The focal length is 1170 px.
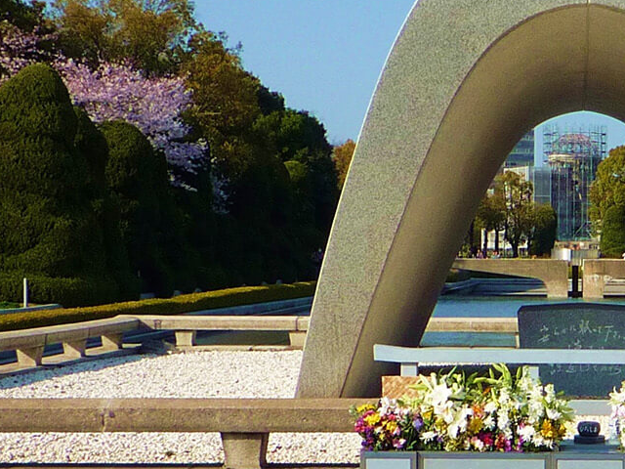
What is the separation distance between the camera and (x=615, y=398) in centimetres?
546

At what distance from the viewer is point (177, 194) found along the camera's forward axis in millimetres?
38662

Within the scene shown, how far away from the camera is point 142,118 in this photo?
36692 mm

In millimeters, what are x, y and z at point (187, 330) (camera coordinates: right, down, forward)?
(-1897, 1549, 19621)

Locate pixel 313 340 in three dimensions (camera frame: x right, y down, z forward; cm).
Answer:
(3, 72, 819)

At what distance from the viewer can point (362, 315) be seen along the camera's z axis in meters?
8.11

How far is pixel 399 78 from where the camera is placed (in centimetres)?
791

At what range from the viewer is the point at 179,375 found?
1523 cm

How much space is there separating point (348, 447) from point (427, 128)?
2897 mm

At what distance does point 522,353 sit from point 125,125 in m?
26.5

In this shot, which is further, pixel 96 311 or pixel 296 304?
pixel 296 304

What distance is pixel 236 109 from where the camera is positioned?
43461mm

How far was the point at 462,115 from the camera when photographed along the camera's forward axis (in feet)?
29.1

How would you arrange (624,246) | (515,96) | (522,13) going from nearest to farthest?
(522,13) < (515,96) < (624,246)

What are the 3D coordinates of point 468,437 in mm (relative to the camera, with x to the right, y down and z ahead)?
(736, 969, 5554)

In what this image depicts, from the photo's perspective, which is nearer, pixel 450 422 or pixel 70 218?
pixel 450 422

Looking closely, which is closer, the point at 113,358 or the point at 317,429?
the point at 317,429

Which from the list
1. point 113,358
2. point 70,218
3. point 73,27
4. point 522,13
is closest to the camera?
point 522,13

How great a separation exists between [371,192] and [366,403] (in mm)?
1867

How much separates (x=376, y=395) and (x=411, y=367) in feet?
5.98

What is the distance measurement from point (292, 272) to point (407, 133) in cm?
4009

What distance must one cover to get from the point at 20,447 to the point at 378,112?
4170 millimetres

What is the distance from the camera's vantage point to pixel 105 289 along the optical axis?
2649 cm
